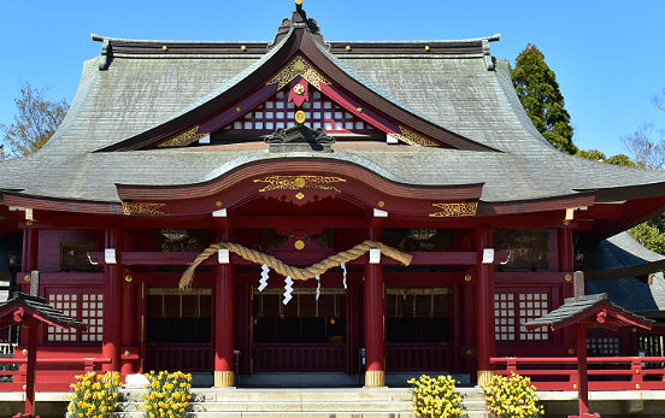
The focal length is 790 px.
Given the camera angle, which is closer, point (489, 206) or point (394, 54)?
point (489, 206)

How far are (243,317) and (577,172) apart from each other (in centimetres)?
873

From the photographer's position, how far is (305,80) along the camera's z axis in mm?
19558

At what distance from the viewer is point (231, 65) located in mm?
24605

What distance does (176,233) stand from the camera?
18219 millimetres

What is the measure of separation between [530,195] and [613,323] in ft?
18.4

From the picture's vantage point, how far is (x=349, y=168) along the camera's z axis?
1596 centimetres

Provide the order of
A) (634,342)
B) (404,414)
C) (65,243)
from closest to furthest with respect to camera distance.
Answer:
(404,414) → (65,243) → (634,342)

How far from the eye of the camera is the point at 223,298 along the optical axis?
1639cm

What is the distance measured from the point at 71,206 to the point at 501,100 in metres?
12.9

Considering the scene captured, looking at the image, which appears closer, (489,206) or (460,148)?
(489,206)

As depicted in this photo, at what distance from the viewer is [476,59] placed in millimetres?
25082

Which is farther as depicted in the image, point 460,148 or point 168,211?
point 460,148

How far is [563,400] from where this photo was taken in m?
15.8

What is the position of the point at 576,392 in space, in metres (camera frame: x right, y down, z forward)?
(4.78, 3.60, 15.76)

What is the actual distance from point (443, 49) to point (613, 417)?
13.1 m

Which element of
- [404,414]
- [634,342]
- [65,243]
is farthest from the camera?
[634,342]

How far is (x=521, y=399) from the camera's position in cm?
1450

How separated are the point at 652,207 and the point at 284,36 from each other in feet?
32.8

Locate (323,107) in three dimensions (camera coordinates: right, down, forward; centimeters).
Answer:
(-23, -254, 1993)

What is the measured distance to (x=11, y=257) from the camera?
20.7 m

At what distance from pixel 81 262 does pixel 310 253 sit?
5.33m

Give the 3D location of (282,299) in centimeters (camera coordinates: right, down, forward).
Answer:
(-125, 226, 1970)
